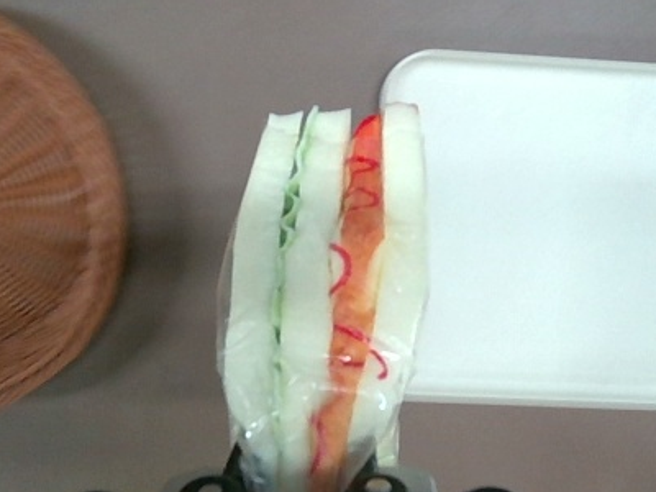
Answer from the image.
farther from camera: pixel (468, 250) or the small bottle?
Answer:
Not in frame.
I'd like the distance from the camera to pixel (302, 35). In cm, please. Round it. Just the number.
Answer:
45
At which pixel can you see a sandwich, and how far away, in cm?
Answer:
(330, 304), 14cm
